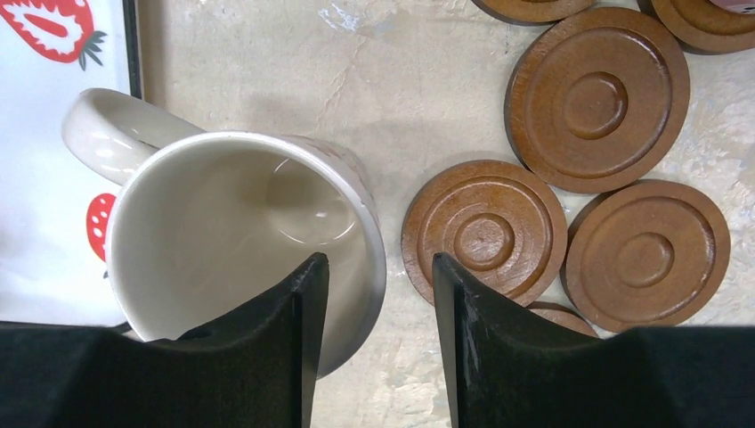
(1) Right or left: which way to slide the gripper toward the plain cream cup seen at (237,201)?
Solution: left
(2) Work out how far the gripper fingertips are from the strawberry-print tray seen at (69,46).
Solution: 24.3cm
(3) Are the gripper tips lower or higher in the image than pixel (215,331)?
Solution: higher
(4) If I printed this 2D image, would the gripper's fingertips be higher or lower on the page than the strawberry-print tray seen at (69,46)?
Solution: lower
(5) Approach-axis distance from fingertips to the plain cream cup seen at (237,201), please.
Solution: 5.5cm
